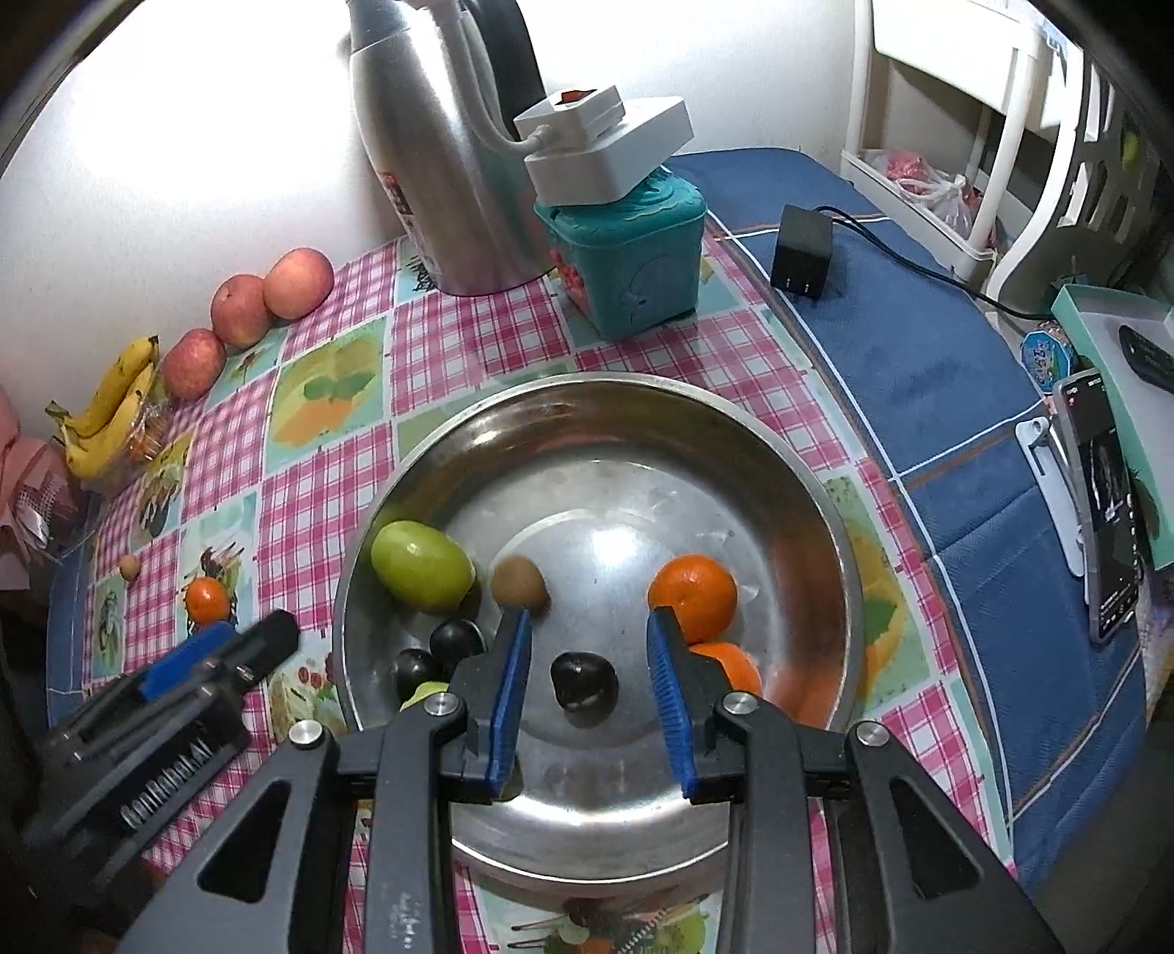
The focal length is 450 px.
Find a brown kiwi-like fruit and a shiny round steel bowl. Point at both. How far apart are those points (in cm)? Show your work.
Brown kiwi-like fruit: at (519, 588), depth ~ 20.3 cm
Shiny round steel bowl: at (601, 478), depth ~ 22.9 cm
Gap across the image ~ 6.4 cm
Depth gap = 22.9 - 20.3 = 2.6 cm
Straight-line distance = sqrt(gap across the image**2 + depth gap**2) = sqrt(6.4**2 + 2.6**2) = 6.9 cm
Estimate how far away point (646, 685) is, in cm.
18.7
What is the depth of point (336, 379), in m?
0.30
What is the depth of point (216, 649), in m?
0.11
